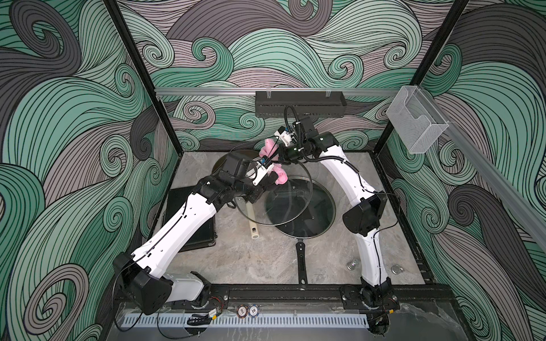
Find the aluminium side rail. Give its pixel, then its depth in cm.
(534, 217), 51.5 cm
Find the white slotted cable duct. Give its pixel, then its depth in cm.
(128, 321), 71.1 cm
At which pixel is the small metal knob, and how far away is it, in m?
(350, 265), 0.804 m
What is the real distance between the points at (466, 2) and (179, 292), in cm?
128.5
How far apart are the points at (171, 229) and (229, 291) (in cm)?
46.2
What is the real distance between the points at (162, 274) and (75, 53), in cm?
67.9
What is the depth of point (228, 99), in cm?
102.8
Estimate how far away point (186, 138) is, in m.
1.22
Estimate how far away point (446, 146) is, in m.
0.80
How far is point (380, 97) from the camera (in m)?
1.01
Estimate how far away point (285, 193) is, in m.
1.04
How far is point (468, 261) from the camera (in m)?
0.71
